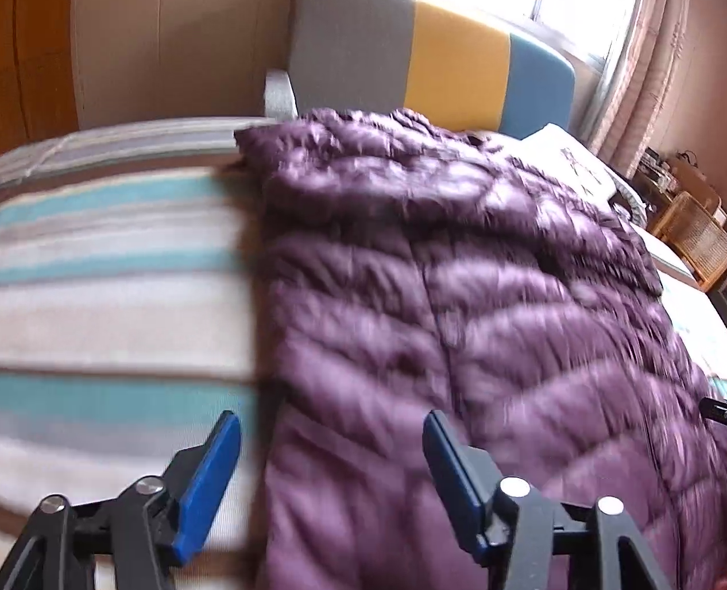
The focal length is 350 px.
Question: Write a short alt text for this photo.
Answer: Two black robotic grippers reach toward a quilted garment spread out on a striped bed.

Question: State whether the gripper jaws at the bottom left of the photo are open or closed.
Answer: Open

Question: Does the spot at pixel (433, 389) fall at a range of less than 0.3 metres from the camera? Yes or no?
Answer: Yes.

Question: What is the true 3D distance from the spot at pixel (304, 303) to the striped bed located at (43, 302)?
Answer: My estimate is 0.17 metres.

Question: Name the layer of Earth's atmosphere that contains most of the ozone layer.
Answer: The stratosphere

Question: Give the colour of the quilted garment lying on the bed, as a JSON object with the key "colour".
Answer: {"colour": "purple"}

